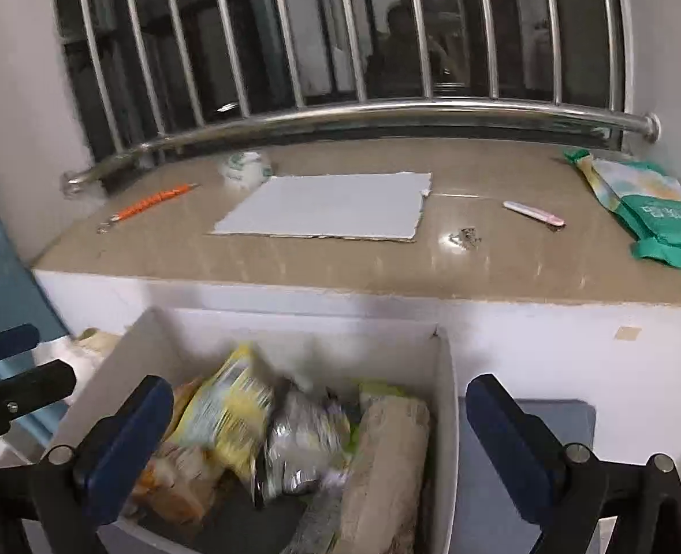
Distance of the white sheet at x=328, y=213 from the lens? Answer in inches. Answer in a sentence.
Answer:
The distance from the camera to the white sheet at x=328, y=213 is 17.5in.
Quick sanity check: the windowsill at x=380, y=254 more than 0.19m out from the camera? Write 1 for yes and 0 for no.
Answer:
1
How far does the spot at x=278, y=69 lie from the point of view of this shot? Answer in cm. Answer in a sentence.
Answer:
The estimated depth of the spot at x=278, y=69 from the camera is 65.1cm.
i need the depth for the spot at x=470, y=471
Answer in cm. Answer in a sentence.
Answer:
From the lens, the spot at x=470, y=471 is about 27.1cm away.
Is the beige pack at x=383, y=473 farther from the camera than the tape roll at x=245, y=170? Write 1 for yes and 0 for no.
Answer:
0
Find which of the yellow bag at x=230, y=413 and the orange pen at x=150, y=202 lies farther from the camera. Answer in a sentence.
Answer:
Comparing how far the yellow bag at x=230, y=413 and the orange pen at x=150, y=202 are from the camera, the farther is the orange pen.
